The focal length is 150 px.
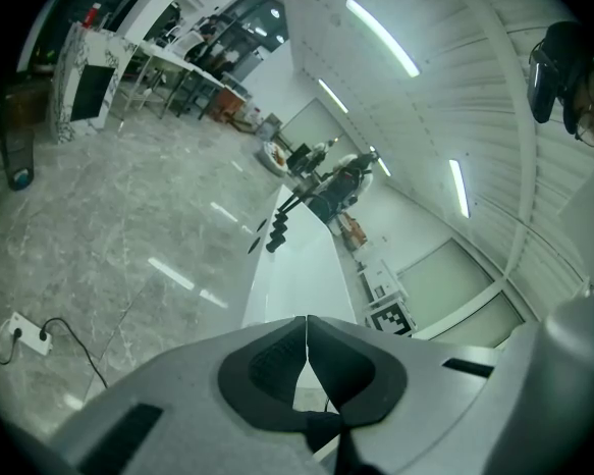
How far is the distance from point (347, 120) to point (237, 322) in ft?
21.246

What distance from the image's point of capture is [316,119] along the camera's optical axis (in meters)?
4.925

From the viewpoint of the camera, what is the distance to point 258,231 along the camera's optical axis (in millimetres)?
917

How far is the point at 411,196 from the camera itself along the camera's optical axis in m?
4.320

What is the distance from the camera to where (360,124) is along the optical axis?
4144 millimetres

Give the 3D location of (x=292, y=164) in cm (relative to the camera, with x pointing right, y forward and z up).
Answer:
(-14.1, 487.6, 243.4)

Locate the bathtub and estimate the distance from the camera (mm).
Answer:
(291, 276), 1394 mm

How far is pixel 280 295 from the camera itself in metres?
1.157

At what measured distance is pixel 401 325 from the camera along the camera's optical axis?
0.652 ft

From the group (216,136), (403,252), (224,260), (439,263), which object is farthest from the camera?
(403,252)

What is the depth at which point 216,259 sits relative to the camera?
3.489 feet

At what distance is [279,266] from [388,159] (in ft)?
16.711

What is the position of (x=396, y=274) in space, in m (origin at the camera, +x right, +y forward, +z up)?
(2.529, 3.436, -0.938)

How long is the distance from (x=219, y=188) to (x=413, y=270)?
4270 mm

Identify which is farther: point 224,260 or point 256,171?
point 256,171

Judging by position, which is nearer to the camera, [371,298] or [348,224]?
[371,298]

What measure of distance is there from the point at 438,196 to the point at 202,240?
4725mm

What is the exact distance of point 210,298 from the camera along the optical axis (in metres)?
0.852
